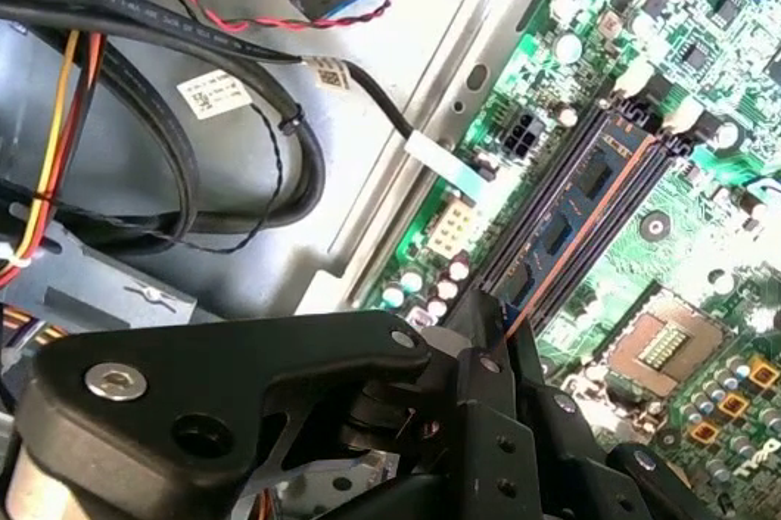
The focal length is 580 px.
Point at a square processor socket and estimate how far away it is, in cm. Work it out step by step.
Position in the image: (669, 338)
Opposite edges: (637, 384), (694, 308)
Apparent size = sqrt((694 - 637)^2 + (384 - 308)^2) = 95 px
True size: about 4.0 cm
Depth = focal length * true size / apparent size = 580 * 4.0 / 95 = 24.4 cm
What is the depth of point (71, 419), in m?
0.061
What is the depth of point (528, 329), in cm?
14.8
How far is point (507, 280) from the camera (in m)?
0.227
